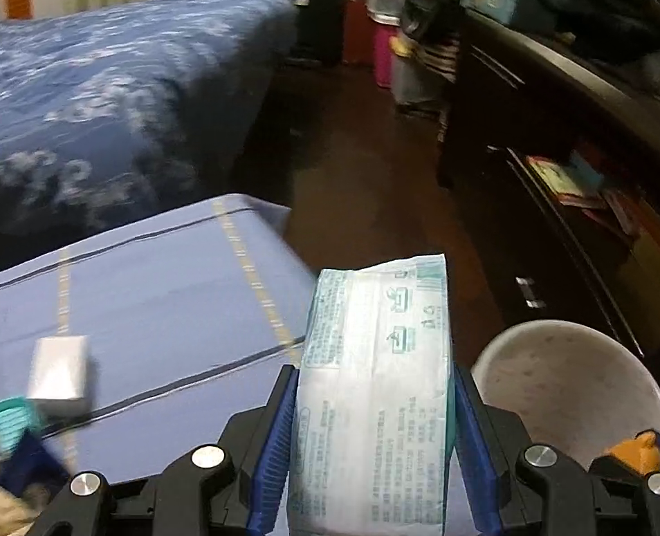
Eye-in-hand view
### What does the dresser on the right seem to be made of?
It seems to be made of dark wood.

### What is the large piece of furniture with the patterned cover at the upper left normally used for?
Sleeping on

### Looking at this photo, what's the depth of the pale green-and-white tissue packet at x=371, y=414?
10.2 centimeters

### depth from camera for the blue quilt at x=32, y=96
48.3 centimeters

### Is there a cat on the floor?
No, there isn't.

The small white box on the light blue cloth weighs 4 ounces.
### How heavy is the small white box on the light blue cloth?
It weighs 4 ounces.

